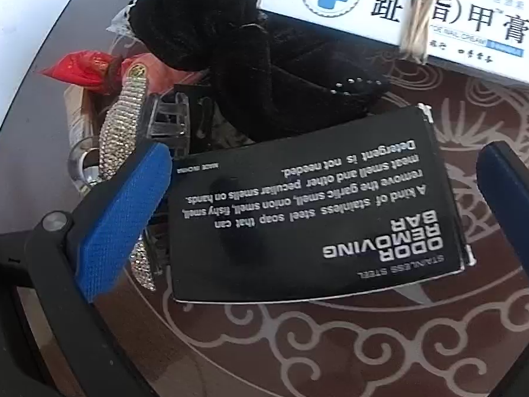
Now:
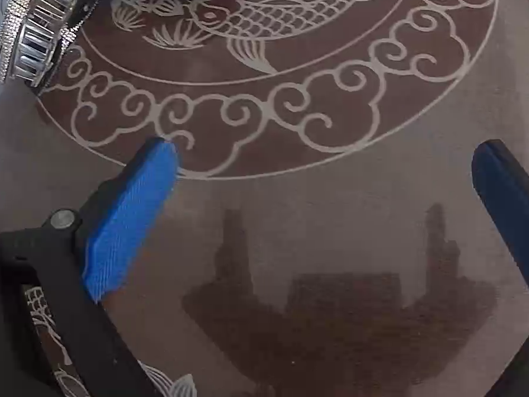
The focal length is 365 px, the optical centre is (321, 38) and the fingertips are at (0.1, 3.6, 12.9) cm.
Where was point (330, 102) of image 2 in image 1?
[489, 343]
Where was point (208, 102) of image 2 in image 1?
[338, 331]
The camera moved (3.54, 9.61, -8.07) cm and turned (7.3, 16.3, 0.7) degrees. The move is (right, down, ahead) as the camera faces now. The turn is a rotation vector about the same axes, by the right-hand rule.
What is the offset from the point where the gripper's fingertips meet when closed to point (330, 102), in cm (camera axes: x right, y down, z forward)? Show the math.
In image 1: (489, 343)
Lens distortion: too large to triangulate
Depth ~ 16.9 cm
Right of the camera = (x - centre x) * depth / focal length = (330 - 321) * 16.9 / 365 = 0.4 cm
Down from the camera = (y - centre y) * depth / focal length = (102 - 38) * 16.9 / 365 = 3.0 cm
From the fingertips = (right, down, depth) - fingertips = (0.4, 3.0, 16.9) - (0.1, 3.6, 12.9) = (0.3, -0.6, 4.0) cm
Between the fingers? no
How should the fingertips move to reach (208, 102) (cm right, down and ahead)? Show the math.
In image 1: (338, 331)
Lens distortion: too large to triangulate
Depth ~ 17.1 cm
Right of the camera ~ -5.6 cm
Down from the camera ~ 3.1 cm
From the fingertips = (right, down, depth) - fingertips = (-5.6, 3.1, 17.1) - (0.1, 3.6, 12.9) = (-5.7, -0.5, 4.2) cm
Between the fingers? no
